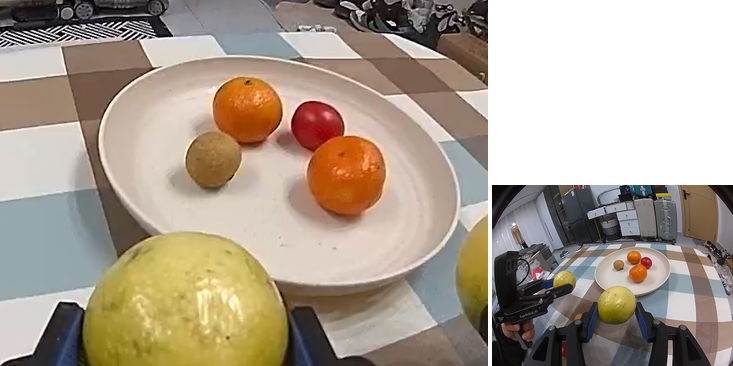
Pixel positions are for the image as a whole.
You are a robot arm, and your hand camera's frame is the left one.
width of the small brown fruit at <213, 160> (centimetres):
2.7
closest to lens, the small brown fruit at <213, 160> or the large yellow-green fruit at <187, 352>:
large yellow-green fruit
nearer of the cream plate at <265, 238> and the red fruit at <318, 124>:
cream plate
